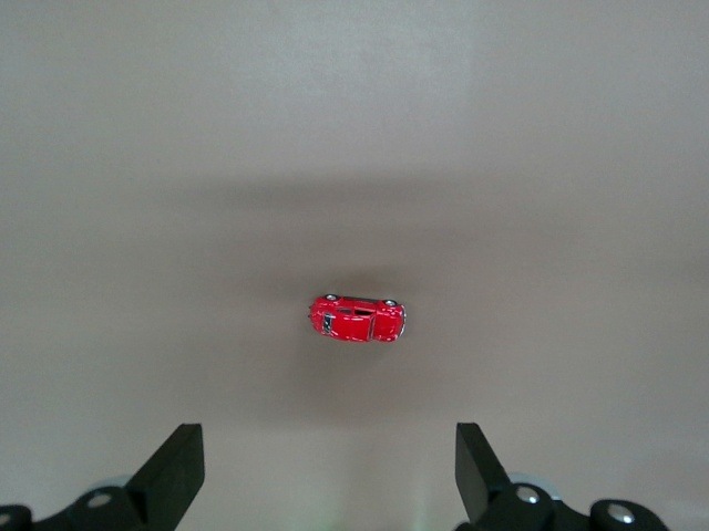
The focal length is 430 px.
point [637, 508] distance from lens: 3.8 in.
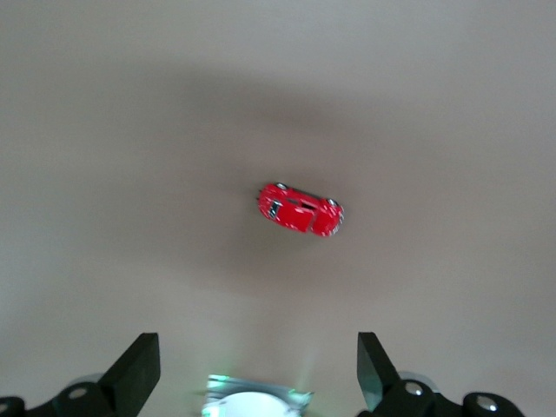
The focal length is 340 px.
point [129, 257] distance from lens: 16.6 in.
